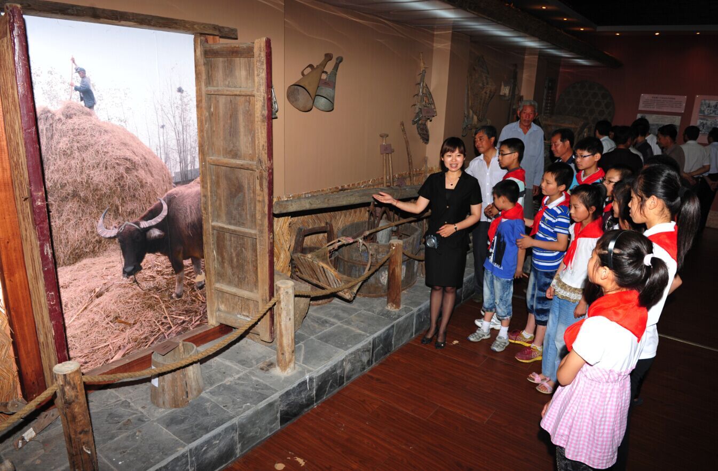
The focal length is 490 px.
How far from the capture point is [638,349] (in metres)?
2.55

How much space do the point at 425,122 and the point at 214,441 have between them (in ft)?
20.2

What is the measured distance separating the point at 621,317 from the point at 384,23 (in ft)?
19.0

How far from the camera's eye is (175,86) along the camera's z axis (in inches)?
173

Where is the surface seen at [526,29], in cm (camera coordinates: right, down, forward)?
(242, -298, 708)

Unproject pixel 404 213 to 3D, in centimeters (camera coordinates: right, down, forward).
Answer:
(72, -35, 782)

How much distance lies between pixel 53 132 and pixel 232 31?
1832mm

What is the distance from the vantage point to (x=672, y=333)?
19.9ft

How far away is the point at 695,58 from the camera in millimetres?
11828

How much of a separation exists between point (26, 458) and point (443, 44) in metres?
7.43

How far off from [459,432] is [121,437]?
2.57 metres

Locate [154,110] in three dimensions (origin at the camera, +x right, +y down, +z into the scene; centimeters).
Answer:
(-178, -109, 426)

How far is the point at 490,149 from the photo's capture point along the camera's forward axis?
5.79 metres

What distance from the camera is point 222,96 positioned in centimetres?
432

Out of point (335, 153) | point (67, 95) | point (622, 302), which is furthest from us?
point (335, 153)

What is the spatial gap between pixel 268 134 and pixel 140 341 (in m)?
2.22

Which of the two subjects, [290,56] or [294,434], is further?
[290,56]

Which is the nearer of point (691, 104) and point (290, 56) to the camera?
point (290, 56)

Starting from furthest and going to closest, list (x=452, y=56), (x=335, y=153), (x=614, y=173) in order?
1. (x=452, y=56)
2. (x=335, y=153)
3. (x=614, y=173)

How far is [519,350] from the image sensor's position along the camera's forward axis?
5.38 m

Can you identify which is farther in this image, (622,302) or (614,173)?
(614,173)

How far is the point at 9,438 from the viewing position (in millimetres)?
3350

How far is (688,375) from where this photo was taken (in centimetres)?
510
